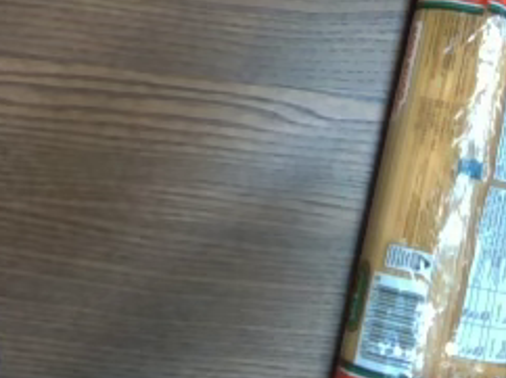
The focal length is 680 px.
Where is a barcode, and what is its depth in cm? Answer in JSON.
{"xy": [389, 335], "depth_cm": 31.6}
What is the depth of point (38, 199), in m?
0.331
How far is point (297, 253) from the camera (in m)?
0.344
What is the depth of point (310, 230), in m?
0.346
